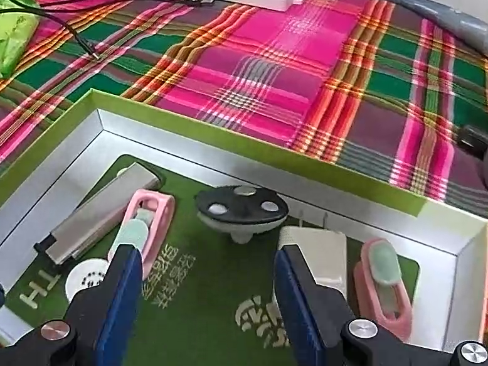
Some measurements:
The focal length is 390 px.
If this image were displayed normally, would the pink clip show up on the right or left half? left
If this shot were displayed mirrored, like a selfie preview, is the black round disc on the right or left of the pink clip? left
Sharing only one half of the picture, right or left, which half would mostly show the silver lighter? left
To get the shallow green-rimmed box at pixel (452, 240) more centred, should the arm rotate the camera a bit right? yes
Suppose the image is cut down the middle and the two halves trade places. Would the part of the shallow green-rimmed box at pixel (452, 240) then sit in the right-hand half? no
